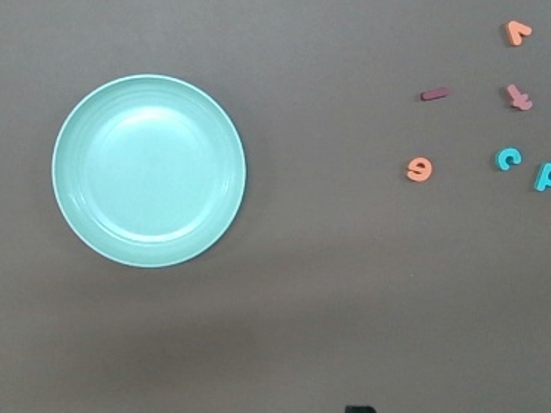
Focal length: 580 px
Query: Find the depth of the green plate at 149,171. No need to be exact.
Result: Around 24 in.
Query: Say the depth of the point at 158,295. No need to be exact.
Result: Around 25 in.
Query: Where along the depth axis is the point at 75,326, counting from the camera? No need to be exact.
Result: Around 24 in.
